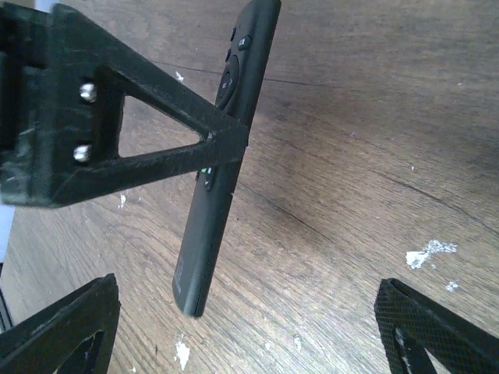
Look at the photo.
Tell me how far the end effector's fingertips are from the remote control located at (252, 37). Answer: Around 10.7 centimeters
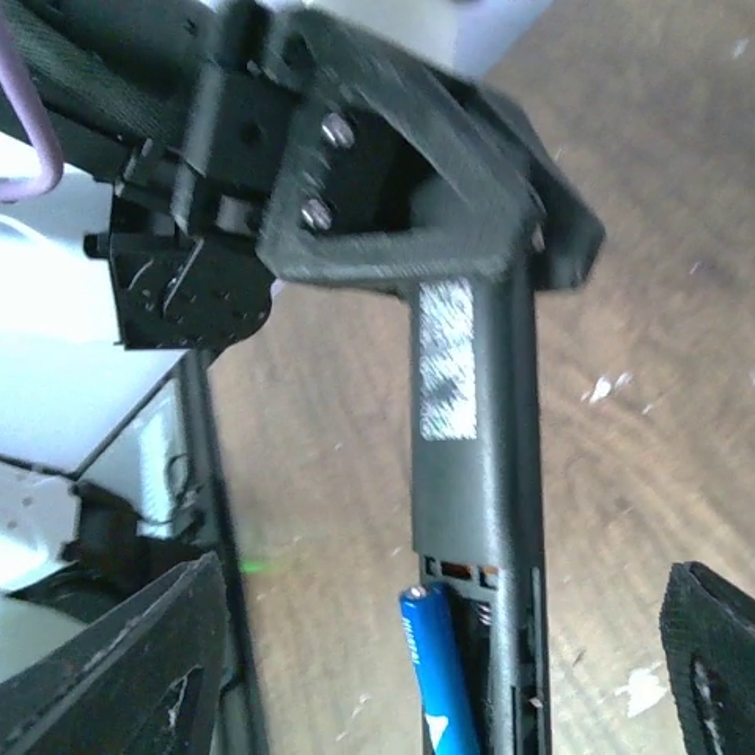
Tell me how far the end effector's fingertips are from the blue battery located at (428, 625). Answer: Around 0.9 centimeters
